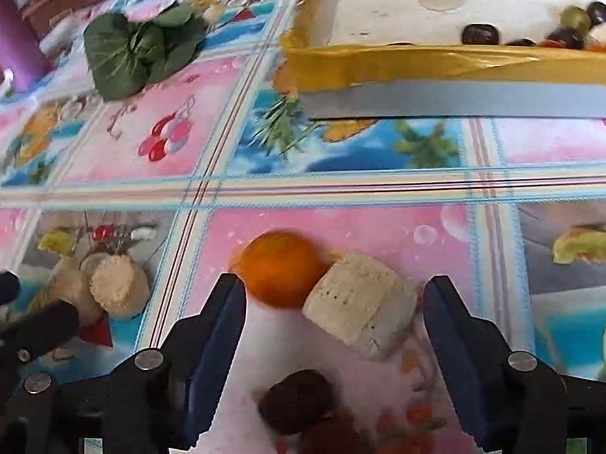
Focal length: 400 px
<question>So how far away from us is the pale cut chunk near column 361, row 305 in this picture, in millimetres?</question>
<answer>Approximately 124 mm.</answer>
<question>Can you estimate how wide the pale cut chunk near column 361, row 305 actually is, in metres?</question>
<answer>Approximately 0.035 m.</answer>
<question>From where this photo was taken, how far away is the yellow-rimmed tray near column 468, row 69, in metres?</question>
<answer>Approximately 0.174 m.</answer>
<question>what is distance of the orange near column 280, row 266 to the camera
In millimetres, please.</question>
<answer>Approximately 144 mm.</answer>
